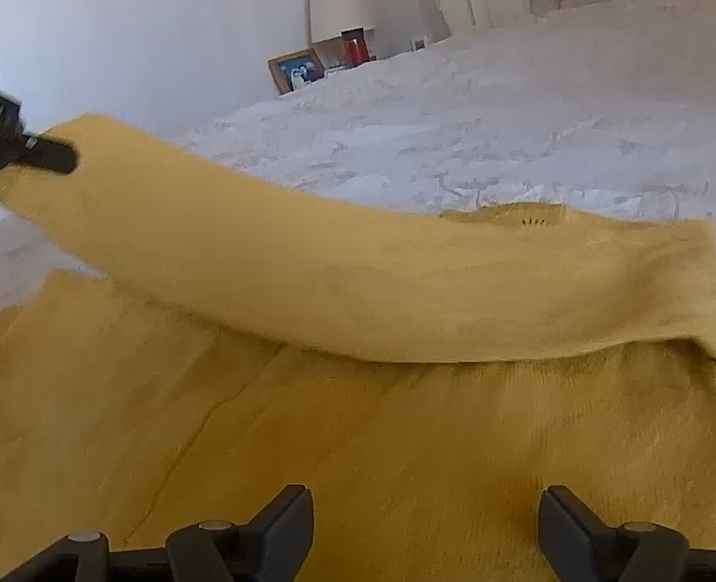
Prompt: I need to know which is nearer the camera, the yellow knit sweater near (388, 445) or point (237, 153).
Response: The yellow knit sweater near (388, 445).

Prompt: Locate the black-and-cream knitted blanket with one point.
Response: Black-and-cream knitted blanket not visible.

